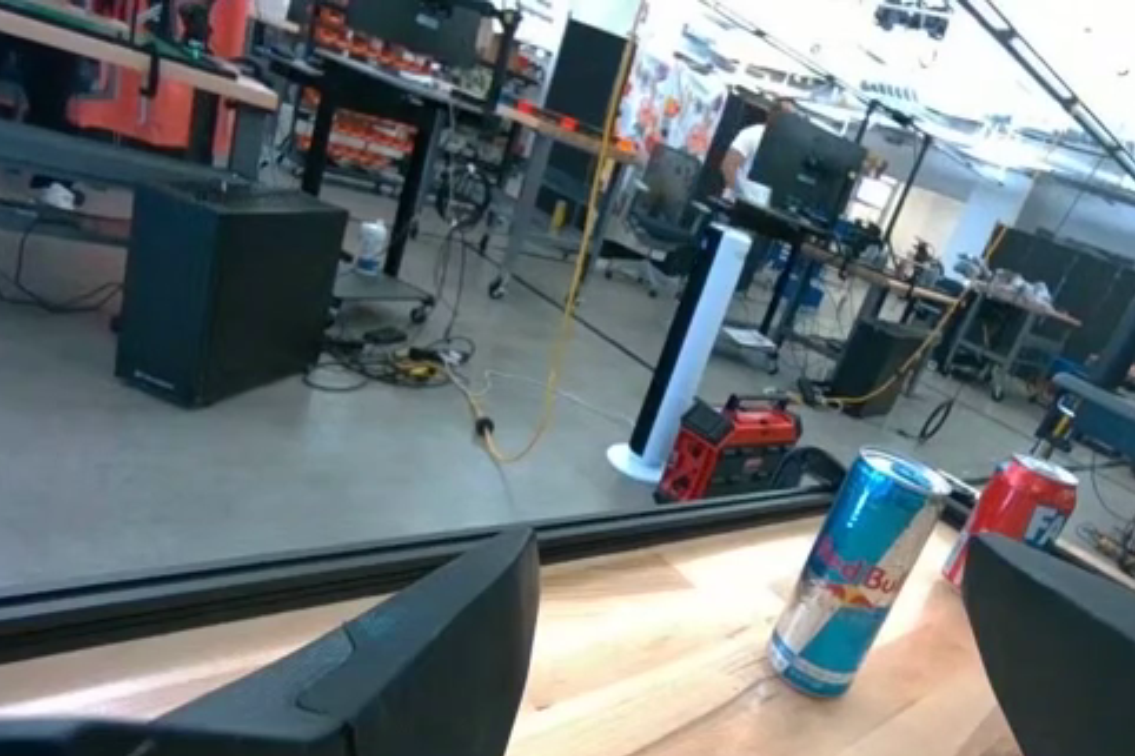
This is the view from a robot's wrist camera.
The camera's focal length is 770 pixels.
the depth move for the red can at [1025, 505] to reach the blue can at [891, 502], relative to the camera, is closer
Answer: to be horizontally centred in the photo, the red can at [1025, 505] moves left.
